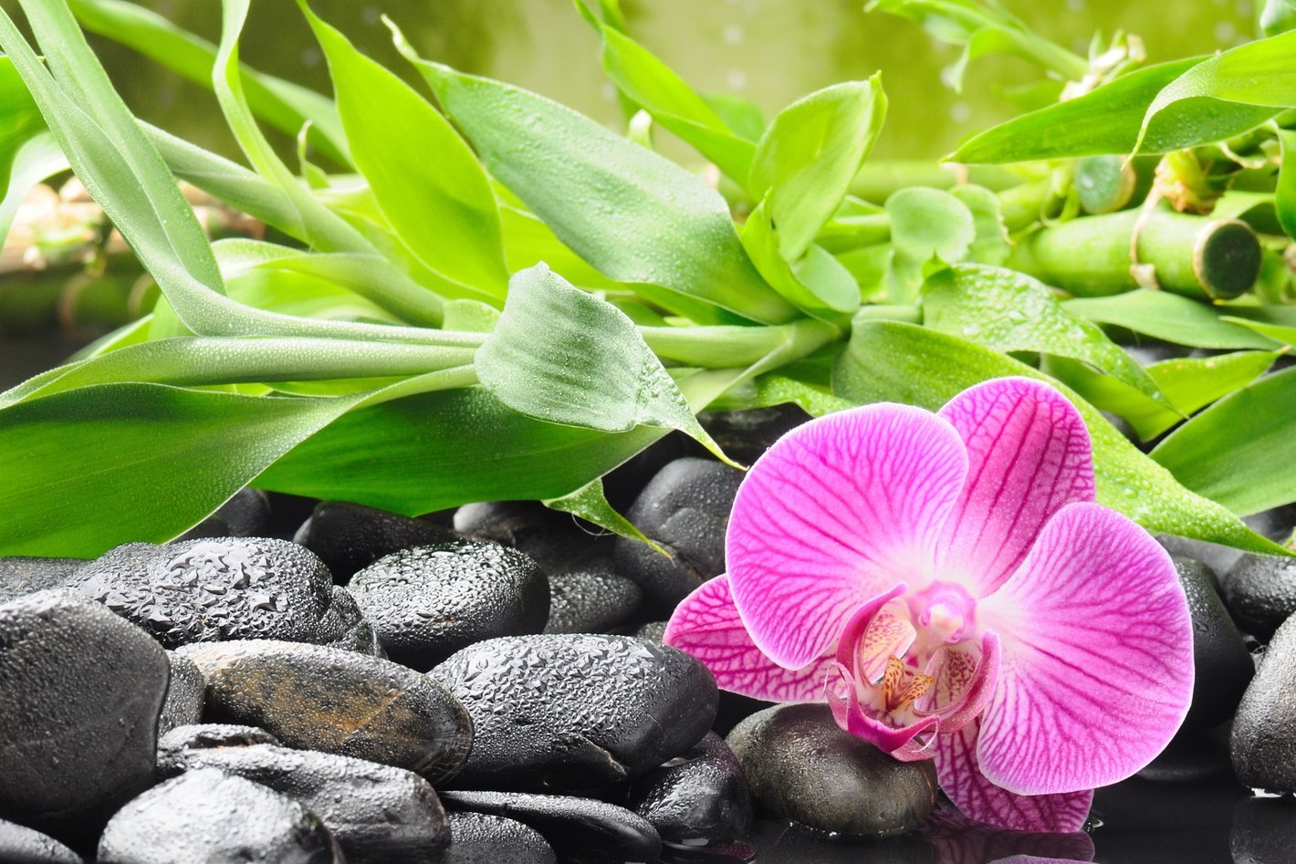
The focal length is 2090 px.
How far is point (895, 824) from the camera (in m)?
0.37
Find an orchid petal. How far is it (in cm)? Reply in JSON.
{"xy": [1084, 657], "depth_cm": 36.4}
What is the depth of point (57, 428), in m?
0.38
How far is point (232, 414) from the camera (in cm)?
39.1
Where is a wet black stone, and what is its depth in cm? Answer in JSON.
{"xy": [337, 703], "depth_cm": 33.6}
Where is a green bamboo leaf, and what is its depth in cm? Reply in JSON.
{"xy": [974, 364], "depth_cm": 42.6}
